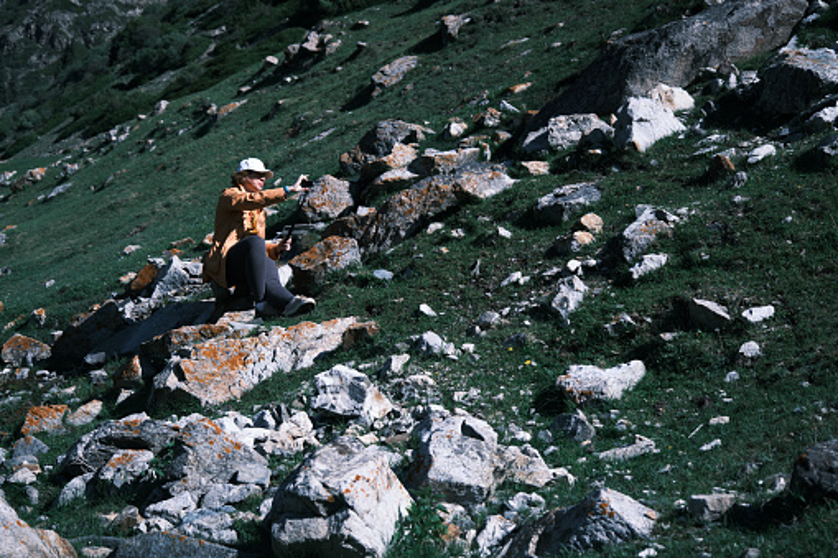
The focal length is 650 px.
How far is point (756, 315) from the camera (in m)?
6.871
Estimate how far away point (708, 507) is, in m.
4.133
